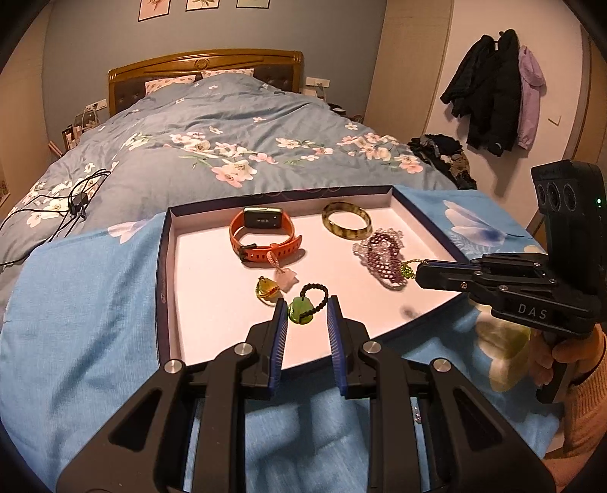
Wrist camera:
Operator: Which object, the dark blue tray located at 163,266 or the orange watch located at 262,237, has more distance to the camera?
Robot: orange watch
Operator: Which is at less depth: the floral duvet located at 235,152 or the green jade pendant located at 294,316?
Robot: green jade pendant
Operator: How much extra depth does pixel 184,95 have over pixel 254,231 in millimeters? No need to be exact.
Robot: 968
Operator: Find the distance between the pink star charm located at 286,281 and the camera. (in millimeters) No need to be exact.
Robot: 201
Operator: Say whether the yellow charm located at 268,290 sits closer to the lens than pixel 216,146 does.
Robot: yes
